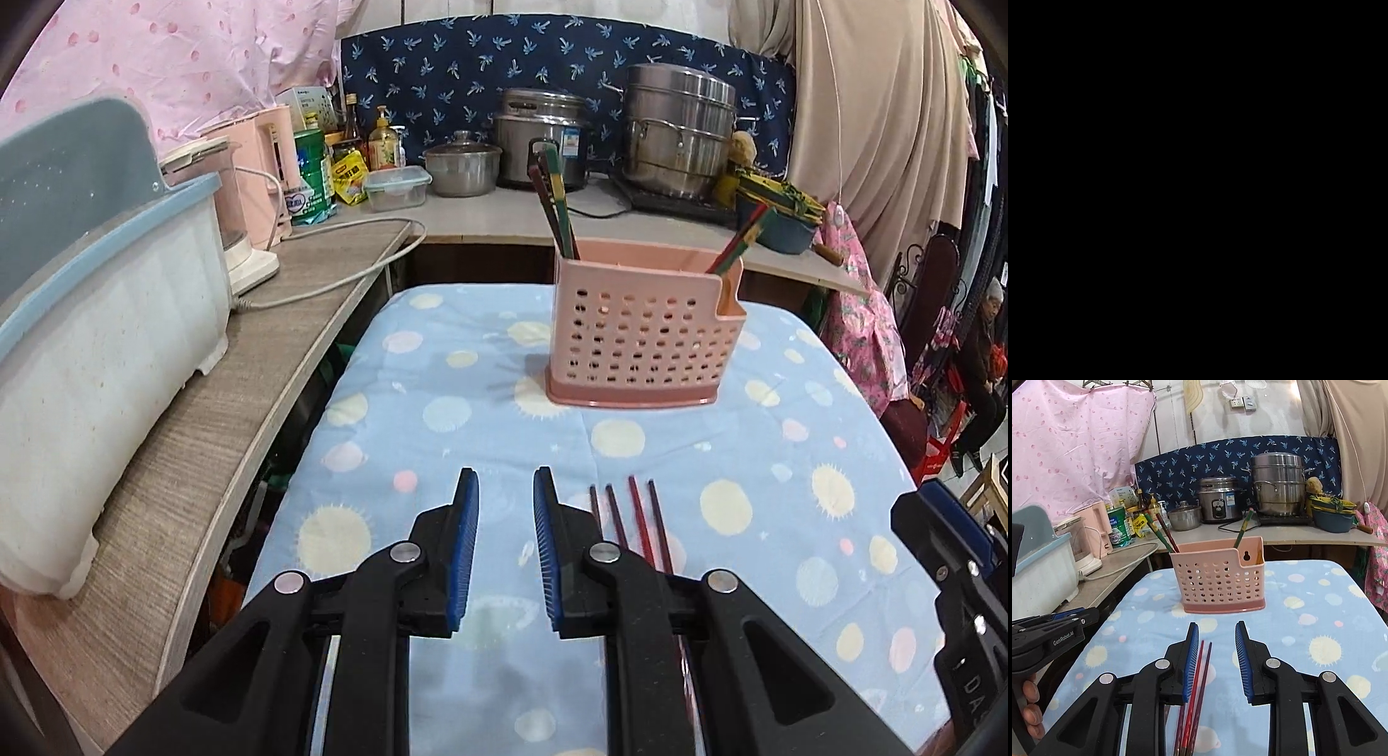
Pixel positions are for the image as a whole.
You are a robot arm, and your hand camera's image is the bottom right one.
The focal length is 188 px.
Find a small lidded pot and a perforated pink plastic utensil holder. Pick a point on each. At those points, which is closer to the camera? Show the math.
Small lidded pot: at (1184, 517), depth ≈ 93.7 cm
Perforated pink plastic utensil holder: at (1220, 580), depth ≈ 37.3 cm
Depths: 37.3 < 93.7
Answer: perforated pink plastic utensil holder
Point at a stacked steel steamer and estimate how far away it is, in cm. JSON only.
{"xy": [1279, 484], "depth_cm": 74.5}
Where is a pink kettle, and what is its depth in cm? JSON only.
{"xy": [1094, 534], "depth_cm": 64.7}
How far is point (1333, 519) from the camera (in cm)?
68.6
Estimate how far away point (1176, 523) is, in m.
0.96
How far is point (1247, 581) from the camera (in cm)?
37.2
